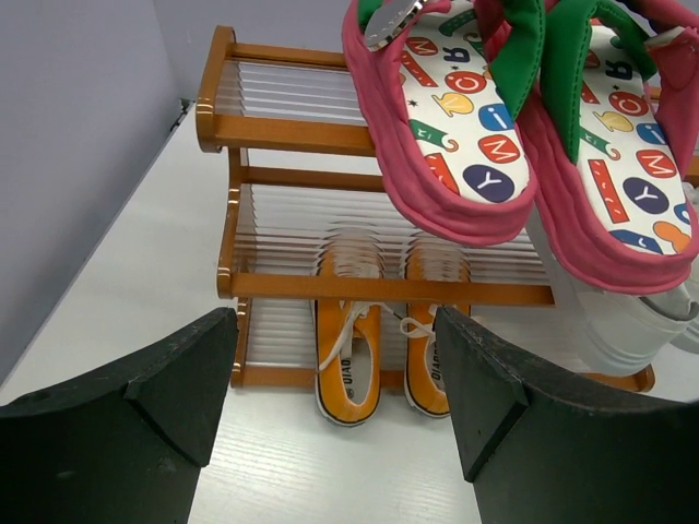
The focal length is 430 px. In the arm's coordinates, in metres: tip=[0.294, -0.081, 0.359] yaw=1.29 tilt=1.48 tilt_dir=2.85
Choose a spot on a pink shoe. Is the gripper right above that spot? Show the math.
Pink shoe: pixel (460, 179)
Where the gripper would land: (302, 472)
Gap right in the picture ≈ 0.065 m
Gap up in the picture ≈ 0.092 m
Picture right, in the arm's axes = (cos(yaw), sin(yaw)) = (cos(1.29), sin(1.29)) = (0.277, 0.961)
Picture up, in the arm's axes = (-sin(yaw), cos(yaw)) = (-0.961, 0.277)
Move = gap right · picture right + gap up · picture up = 0.065 · (0.277, 0.961) + 0.092 · (-0.961, 0.277) = (-0.070, 0.088) m
Target = tip + move = (0.294, -0.081) + (-0.070, 0.088) = (0.224, 0.007) m
Distance to move = √((-0.070)² + 0.088²) = 0.112 m
Lined up (within 0.02 m)? 0.112 ≥ 0.02, so no
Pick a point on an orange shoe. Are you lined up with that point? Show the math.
Orange shoe: pixel (347, 326)
Where the gripper would land: (302, 472)
Gap right in the picture ≈ 0.036 m
Gap up in the picture ≈ 0.122 m
Picture right, in the arm's axes = (cos(yaw), sin(yaw)) = (cos(1.29), sin(1.29)) = (0.277, 0.961)
Picture up, in the arm's axes = (-sin(yaw), cos(yaw)) = (-0.961, 0.277)
Move = gap right · picture right + gap up · picture up = 0.036 · (0.277, 0.961) + 0.122 · (-0.961, 0.277) = (-0.107, 0.068) m
Target = tip + move = (0.294, -0.081) + (-0.107, 0.068) = (0.187, -0.013) m
Distance to move = √((-0.107)² + 0.068²) = 0.127 m
Lined up (within 0.02 m)? 0.127 ≥ 0.02, so no
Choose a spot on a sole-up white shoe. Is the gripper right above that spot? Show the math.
Sole-up white shoe: pixel (619, 333)
Where the gripper would land: (302, 472)
Gap right in the picture ≈ 0.234 m
Gap up in the picture ≈ 0.070 m
Picture right, in the arm's axes = (cos(yaw), sin(yaw)) = (cos(1.29), sin(1.29)) = (0.277, 0.961)
Picture up, in the arm's axes = (-sin(yaw), cos(yaw)) = (-0.961, 0.277)
Move = gap right · picture right + gap up · picture up = 0.234 · (0.277, 0.961) + 0.070 · (-0.961, 0.277) = (-0.002, 0.244) m
Target = tip + move = (0.294, -0.081) + (-0.002, 0.244) = (0.292, 0.163) m
Distance to move = √((-0.002)² + 0.244²) = 0.244 m
Lined up (within 0.02 m)? 0.244 ≥ 0.02, so no
